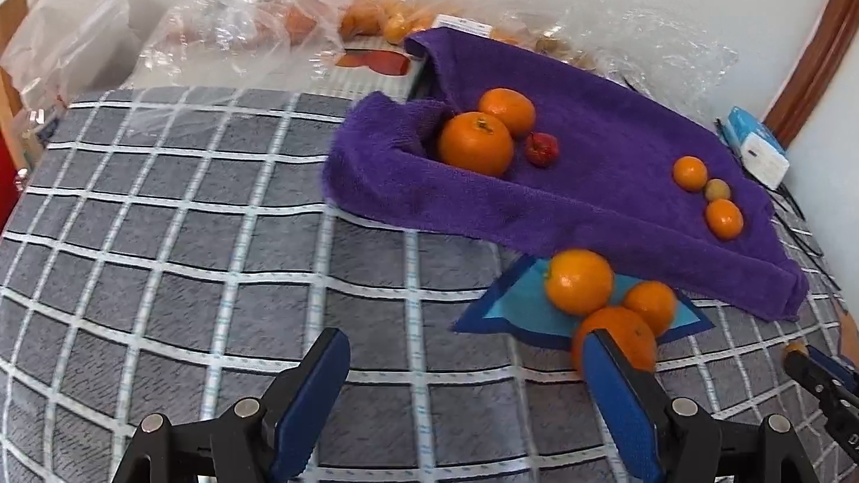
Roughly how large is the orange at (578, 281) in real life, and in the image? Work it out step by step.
Real size ≈ 3.1 cm
Endpoints: (568, 313), (589, 250)
Apparent size = √((589 − 568)² + (313 − 250)²) = 66 px
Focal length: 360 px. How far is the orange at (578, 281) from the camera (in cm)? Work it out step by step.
Distance from the camera = focal length × real size / apparent size = 360 × 3.1 / 66 = 16.9 cm
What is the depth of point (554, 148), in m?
0.232
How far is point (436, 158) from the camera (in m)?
0.199
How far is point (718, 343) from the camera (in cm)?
19.2
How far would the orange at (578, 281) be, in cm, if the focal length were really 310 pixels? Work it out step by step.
Distance from the camera = focal length × real size / apparent size = 310 × 3.1 / 66 = 14.6 cm
